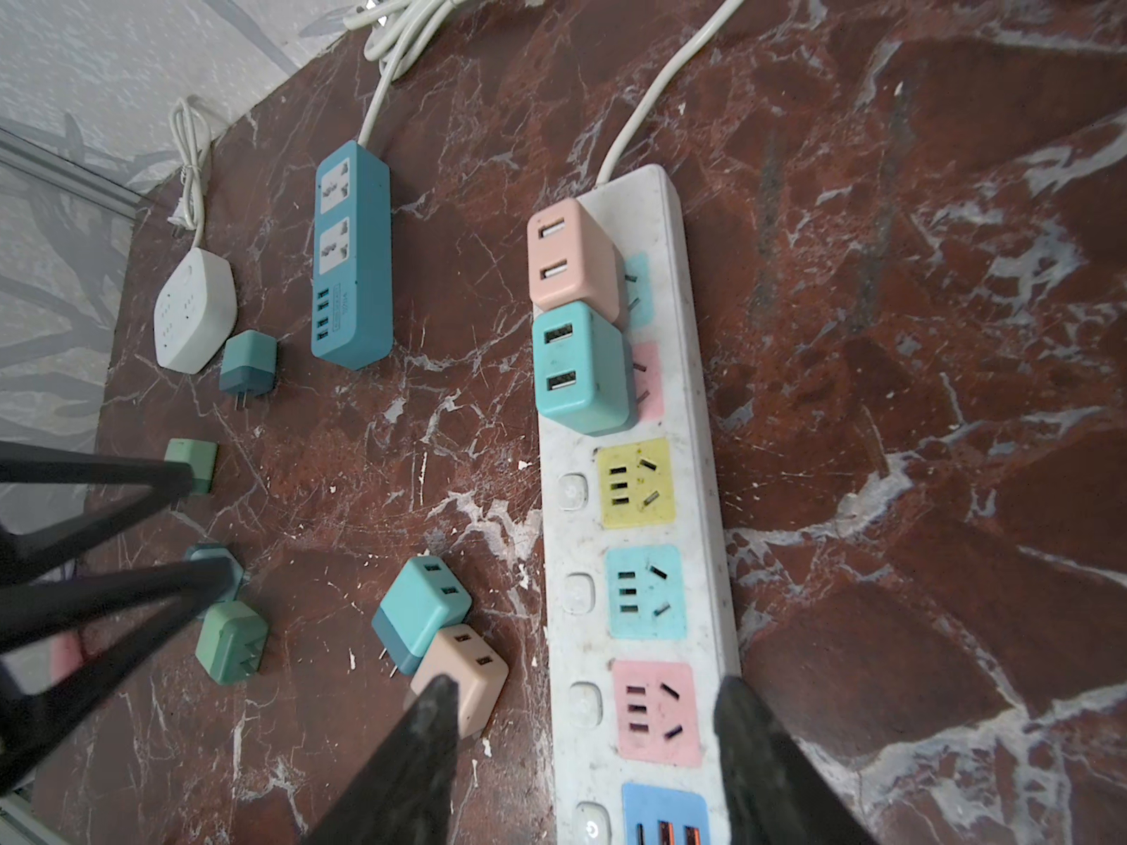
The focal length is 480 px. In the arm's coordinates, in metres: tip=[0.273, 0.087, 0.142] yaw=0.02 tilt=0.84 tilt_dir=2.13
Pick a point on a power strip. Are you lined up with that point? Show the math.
Power strip: pixel (570, 540)
Going straight down, the gripper lands at: (711, 623)
Error right in the image ~ -0.062 m
Error up in the image ~ 0.029 m
Image right, in the arm's axes = (cos(yaw), sin(yaw)) = (cos(0.02), sin(0.02)) = (1.000, 0.020)
Image up, in the arm's axes = (-sin(yaw), cos(yaw)) = (-0.020, 1.000)
Move = error right * image right + error up * image up = -0.062 * (1.000, 0.020) + 0.029 * (-0.020, 1.000) = (-0.063, 0.028) m
Target = tip + move = (0.273, 0.087) + (-0.063, 0.028) = (0.210, 0.115) m
Distance to move = sqrt((-0.063)**2 + 0.028**2) = 0.069 m
Lined up (within 0.02 m)? 0.069 >= 0.02, so no
